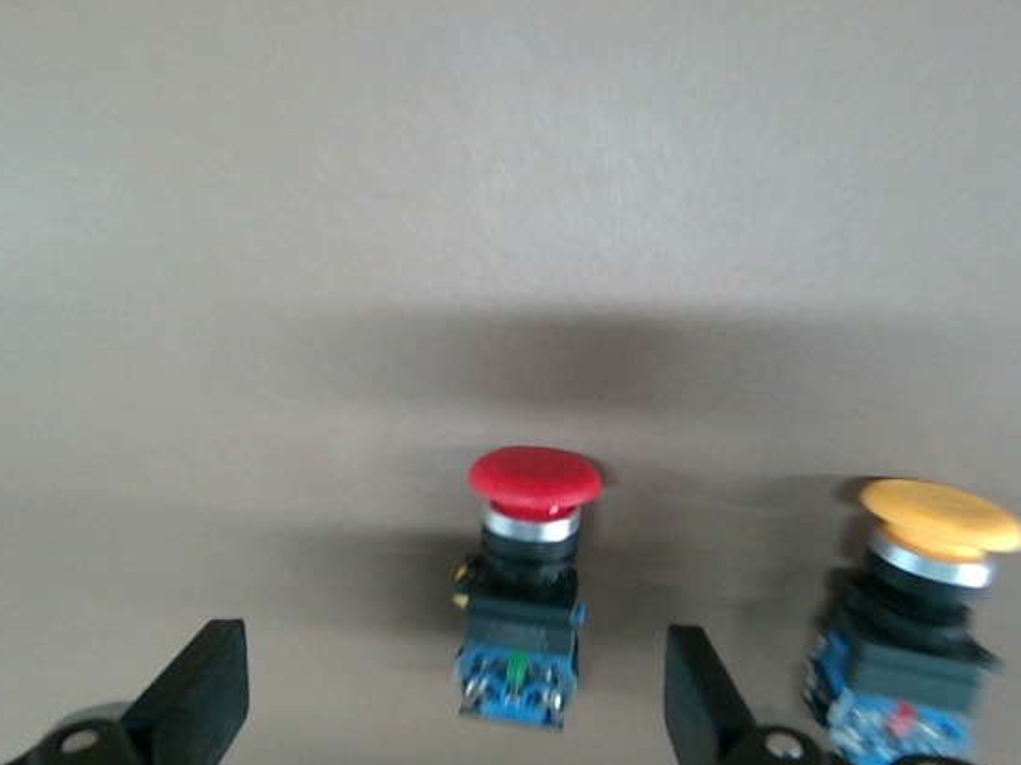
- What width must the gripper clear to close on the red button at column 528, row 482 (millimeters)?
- 38 millimeters
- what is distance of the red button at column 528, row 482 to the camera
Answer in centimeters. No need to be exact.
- 20 centimeters
